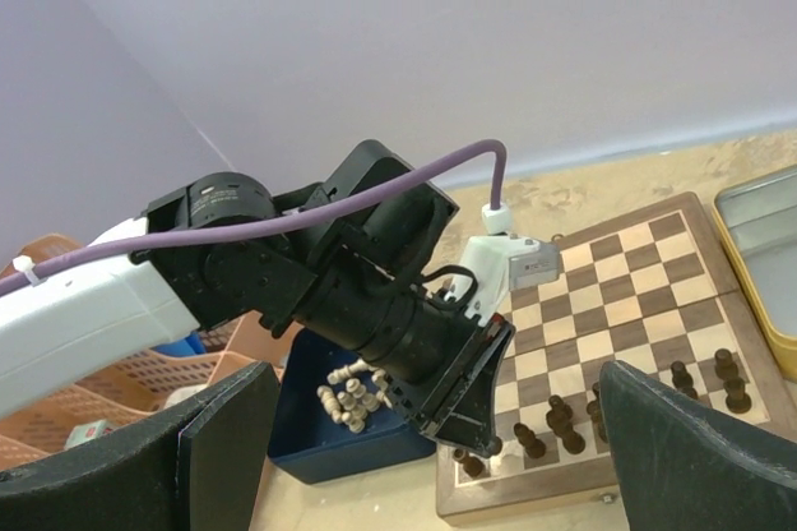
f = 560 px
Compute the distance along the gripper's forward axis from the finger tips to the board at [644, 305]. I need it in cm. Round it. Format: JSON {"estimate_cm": 24}
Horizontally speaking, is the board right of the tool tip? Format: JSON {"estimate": true}
